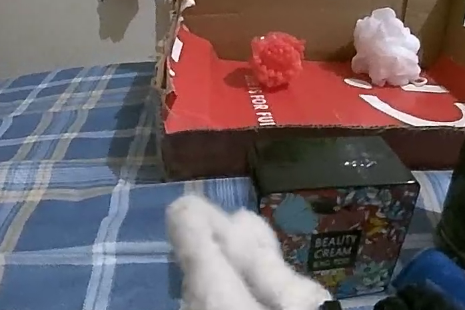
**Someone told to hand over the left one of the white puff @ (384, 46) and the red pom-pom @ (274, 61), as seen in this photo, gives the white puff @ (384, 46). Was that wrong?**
yes

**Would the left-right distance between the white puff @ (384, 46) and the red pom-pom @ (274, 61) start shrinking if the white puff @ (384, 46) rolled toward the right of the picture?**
no

